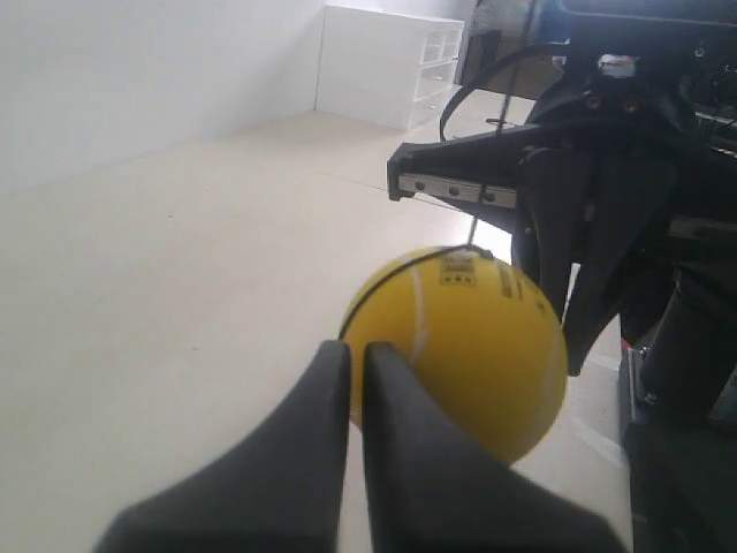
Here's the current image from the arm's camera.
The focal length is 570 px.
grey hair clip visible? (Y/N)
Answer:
N.
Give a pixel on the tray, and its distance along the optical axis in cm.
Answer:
I'd need a view that shows the tray, and this one doesn't.
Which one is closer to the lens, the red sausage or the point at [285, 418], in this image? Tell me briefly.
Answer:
The camera can't see the red sausage from here.
